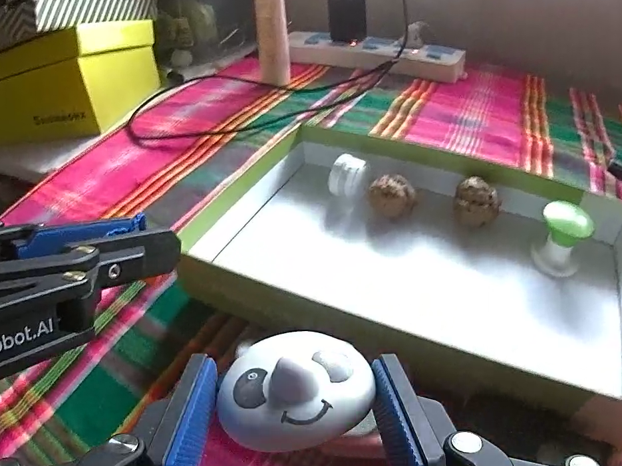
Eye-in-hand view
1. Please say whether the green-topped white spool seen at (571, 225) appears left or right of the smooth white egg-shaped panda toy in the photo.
Right.
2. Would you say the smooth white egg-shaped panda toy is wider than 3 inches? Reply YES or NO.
NO.
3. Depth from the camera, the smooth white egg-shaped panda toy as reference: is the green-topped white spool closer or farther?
Farther.
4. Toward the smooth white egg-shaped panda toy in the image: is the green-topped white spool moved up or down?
Down.
